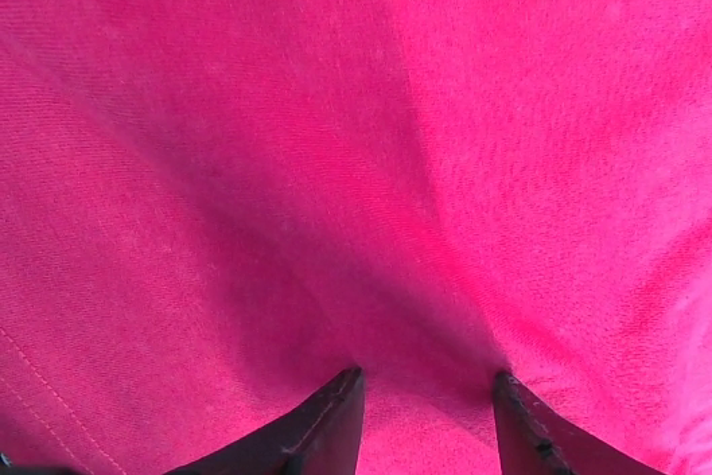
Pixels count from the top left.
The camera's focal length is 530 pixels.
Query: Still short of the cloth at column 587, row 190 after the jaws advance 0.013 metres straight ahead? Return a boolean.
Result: True
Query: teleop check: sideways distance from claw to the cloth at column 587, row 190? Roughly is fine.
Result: My estimate is 0.04 metres to the right.
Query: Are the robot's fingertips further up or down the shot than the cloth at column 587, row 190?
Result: The robot's fingertips are further down in the shot.
